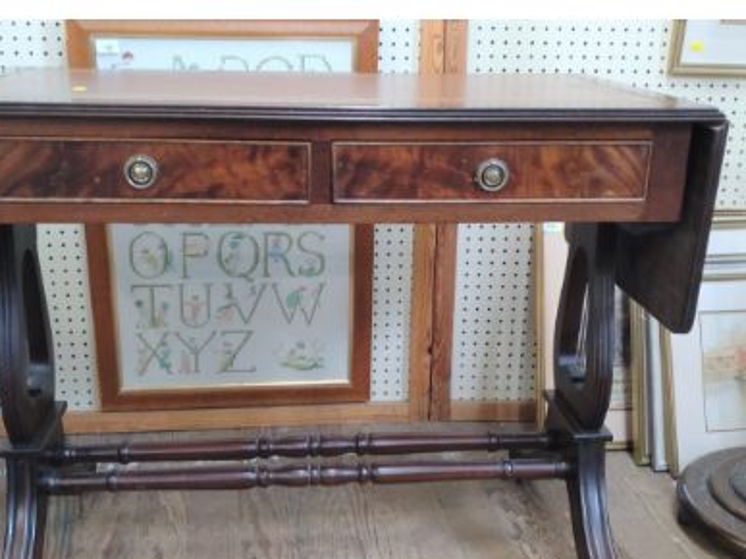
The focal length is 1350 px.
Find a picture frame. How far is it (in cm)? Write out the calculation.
Position in the image: (189, 347)
Edge pixels: (220, 24), (239, 405)
Size in pixels = √((239 - 220)² + (405 - 24)²) = 381 px
True size ≈ 56.5 cm
Distance from the camera = focal length · true size / size in pixels = 1350 · 56.5 / 381 = 200.2 cm
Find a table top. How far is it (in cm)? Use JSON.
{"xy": [293, 97], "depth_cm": 146.3}
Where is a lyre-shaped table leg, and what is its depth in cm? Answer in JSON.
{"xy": [27, 446], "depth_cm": 163.3}
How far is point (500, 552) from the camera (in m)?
1.767
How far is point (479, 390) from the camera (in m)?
2.119
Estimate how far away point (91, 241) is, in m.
1.950
